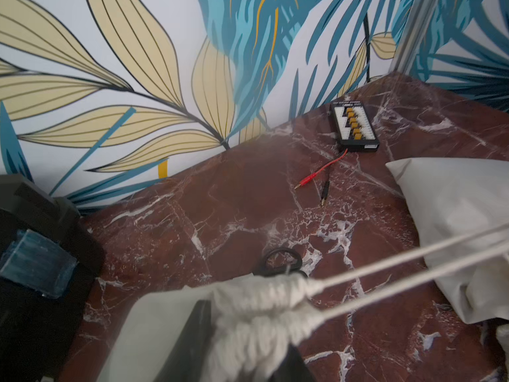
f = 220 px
From the fingertips, the distance to the cloth at (464, 195) comes to 33.4 cm.
